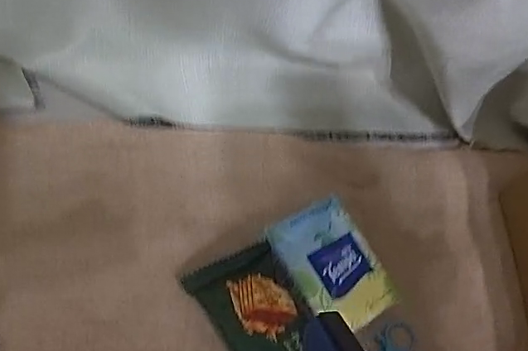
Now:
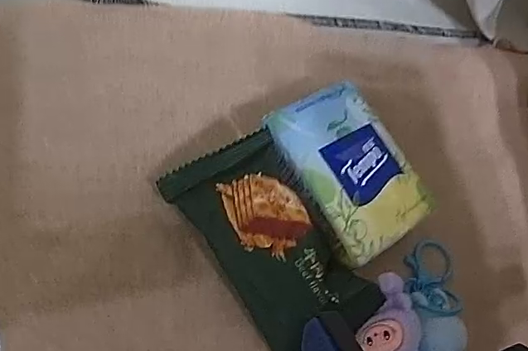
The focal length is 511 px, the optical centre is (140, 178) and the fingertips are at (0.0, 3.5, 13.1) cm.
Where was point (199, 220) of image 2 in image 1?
[213, 310]
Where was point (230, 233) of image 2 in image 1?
[235, 321]
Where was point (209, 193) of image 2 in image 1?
[220, 289]
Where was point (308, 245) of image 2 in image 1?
[294, 329]
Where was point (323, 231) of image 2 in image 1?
[309, 319]
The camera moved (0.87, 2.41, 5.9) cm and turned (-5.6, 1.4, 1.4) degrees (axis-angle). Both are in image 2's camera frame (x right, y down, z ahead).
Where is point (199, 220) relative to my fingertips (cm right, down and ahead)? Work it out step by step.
Same point in image 1: (213, 310)
Lens distortion: too large to triangulate
Estimated depth ≈ 20.0 cm
Right of the camera = (x - centre x) · depth / focal length = (199 - 140) · 20.0 / 511 = 2.3 cm
Down from the camera = (y - centre y) · depth / focal length = (220 - 178) · 20.0 / 511 = 1.6 cm
Offset = (right, down, depth) - fingertips = (2.3, 1.6, 20.0) - (0.0, 3.5, 13.1) = (2.3, -1.9, 6.9) cm
Between the fingers? no
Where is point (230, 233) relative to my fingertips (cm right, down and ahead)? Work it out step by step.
Same point in image 1: (235, 321)
Lens distortion: too large to triangulate
Estimated depth ≈ 19.6 cm
Right of the camera = (x - centre x) · depth / focal length = (230 - 140) · 19.6 / 511 = 3.5 cm
Down from the camera = (y - centre y) · depth / focal length = (233 - 178) · 19.6 / 511 = 2.1 cm
Offset = (right, down, depth) - fingertips = (3.5, 2.1, 19.6) - (0.0, 3.5, 13.1) = (3.5, -1.4, 6.5) cm
Between the fingers? no
